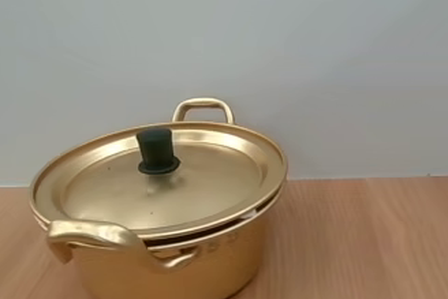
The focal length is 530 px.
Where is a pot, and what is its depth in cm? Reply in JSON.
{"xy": [163, 268], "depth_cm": 29.9}
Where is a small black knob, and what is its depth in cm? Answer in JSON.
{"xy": [157, 152], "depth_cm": 34.6}
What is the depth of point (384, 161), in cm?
49.8
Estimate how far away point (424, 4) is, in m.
0.428
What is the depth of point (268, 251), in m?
0.398
